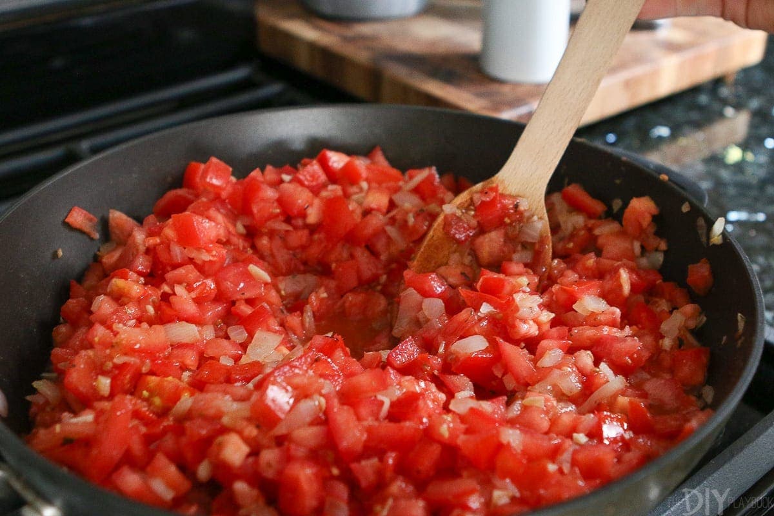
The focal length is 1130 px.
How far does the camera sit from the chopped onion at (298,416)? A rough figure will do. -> approx. 38 cm
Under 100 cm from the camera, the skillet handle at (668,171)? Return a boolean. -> true
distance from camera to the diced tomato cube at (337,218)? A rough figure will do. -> approx. 50 cm
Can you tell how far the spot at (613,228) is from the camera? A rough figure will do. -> approx. 48 cm
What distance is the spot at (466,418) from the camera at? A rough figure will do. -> approx. 39 cm
